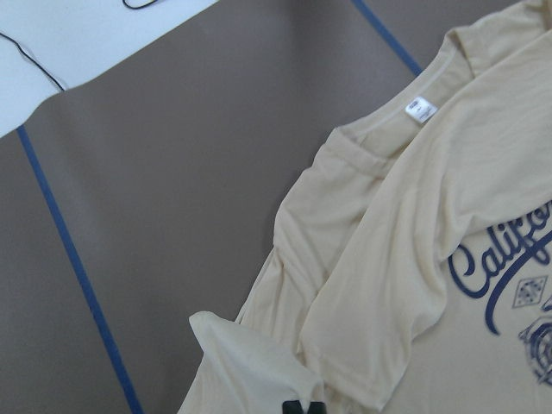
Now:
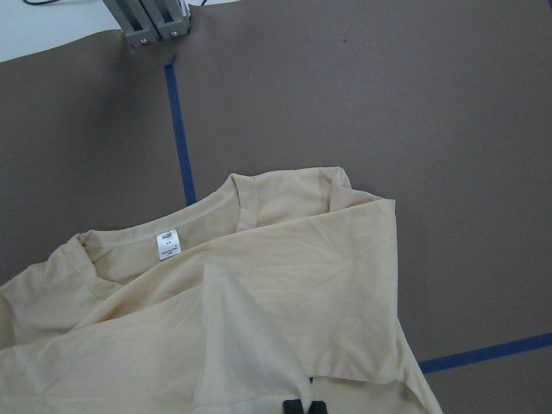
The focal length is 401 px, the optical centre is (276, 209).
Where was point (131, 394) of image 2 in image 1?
[457, 243]
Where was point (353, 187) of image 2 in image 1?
out of view
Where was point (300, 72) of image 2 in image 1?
out of view
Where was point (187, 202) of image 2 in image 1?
[415, 73]
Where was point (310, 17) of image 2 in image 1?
out of view
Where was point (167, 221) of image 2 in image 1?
[408, 92]
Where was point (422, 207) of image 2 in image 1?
out of view
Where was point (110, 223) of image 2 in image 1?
[355, 114]
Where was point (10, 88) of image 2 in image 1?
[199, 46]
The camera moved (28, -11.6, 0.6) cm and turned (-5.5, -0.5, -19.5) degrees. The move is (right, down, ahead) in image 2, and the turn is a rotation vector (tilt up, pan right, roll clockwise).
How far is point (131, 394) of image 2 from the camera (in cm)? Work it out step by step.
Match in image 1: (457, 243)
Lens distortion: small
Without the rotation = (457, 243) rotated by (5.5, 0.5, 19.5) degrees = (444, 264)
Parallax in x = 444 − 131 = 313 px
Pixels from centre = 444 − 276 = 168 px
Depth = (focal length × move right − pixels from centre × move ahead) / parallax = (401 × 28 − 168 × 0.6) / 313 = (11228 − 100.8) / 313 = 11127.2 / 313 = 35.6 cm
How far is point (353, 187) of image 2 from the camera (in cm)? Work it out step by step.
Match in image 1: out of view, so can't triangulate
Estimated depth ≈ 38.3 cm
